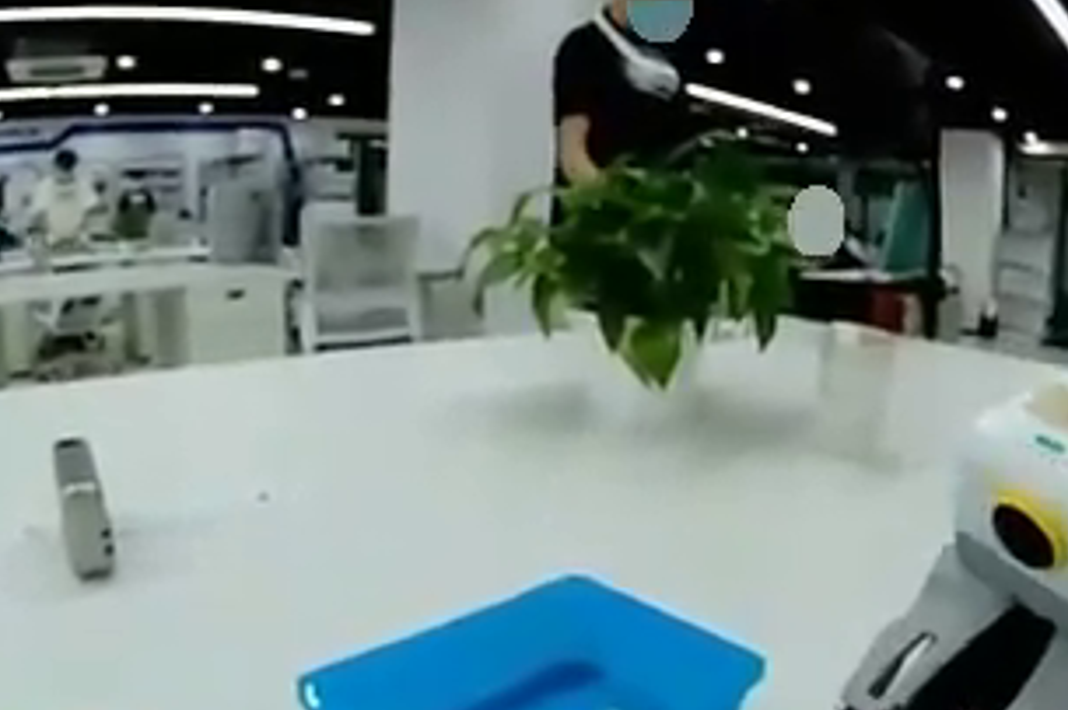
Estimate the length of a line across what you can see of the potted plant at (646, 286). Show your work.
Real size ≈ 23.9 cm
Edges: (608, 167), (675, 377)
Apparent size = √((675 − 608)² + (377 − 167)²) = 220 px
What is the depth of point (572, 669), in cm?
36.4
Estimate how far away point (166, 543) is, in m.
0.501
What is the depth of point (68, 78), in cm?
455.8
